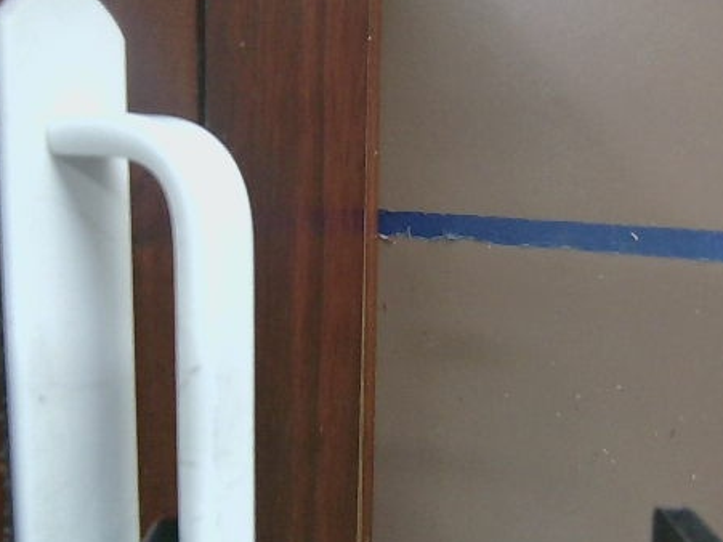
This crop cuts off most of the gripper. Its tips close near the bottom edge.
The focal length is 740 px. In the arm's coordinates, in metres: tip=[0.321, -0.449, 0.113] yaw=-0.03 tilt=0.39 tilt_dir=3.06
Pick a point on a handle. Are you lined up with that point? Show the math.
Handle: pixel (68, 135)
Where the gripper would land: (520, 396)
Gap right in the picture ≈ -0.042 m
Gap up in the picture ≈ 0.083 m
Picture right, in the arm's axes = (cos(yaw), sin(yaw)) = (cos(-0.03), sin(-0.03)) = (1.000, -0.030)
Picture up, in the arm's axes = (-sin(yaw), cos(yaw)) = (0.030, 1.000)
Move = gap right × picture right + gap up × picture up = -0.042 × (1.000, -0.030) + 0.083 × (0.030, 1.000) = (-0.040, 0.084) m
New position = tip + move = (0.321, -0.449) + (-0.040, 0.084) = (0.281, -0.365) m
Length of the move = √((-0.040)² + 0.084²) = 0.093 m
Lined up (within 0.02 m)? 0.093 ≥ 0.02, so no
